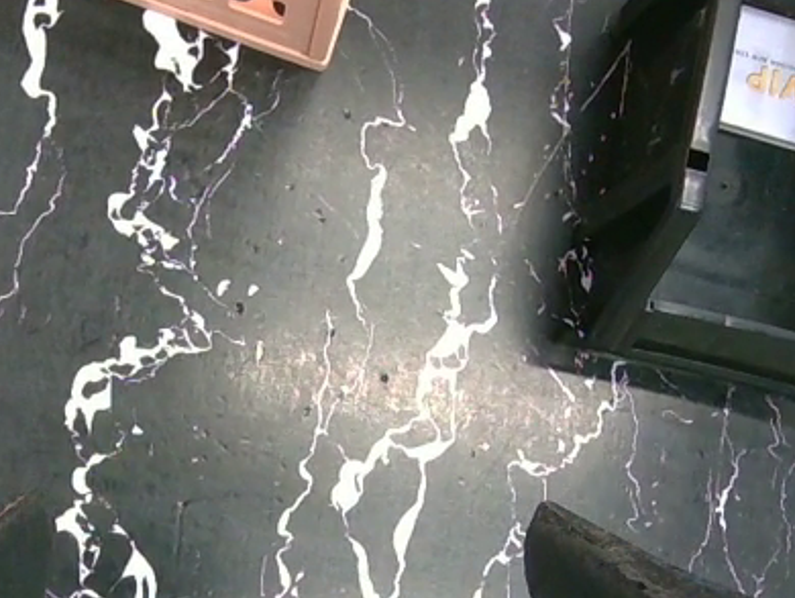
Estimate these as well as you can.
(1) How far ahead of your fingertips is the white credit card at (791,82), counting only the way the gripper faces (cm)?
Solution: 24.7 centimeters
(2) From the wrist camera view, is the white credit card at (791,82) on the gripper's left side? Answer yes or no.
Solution: no
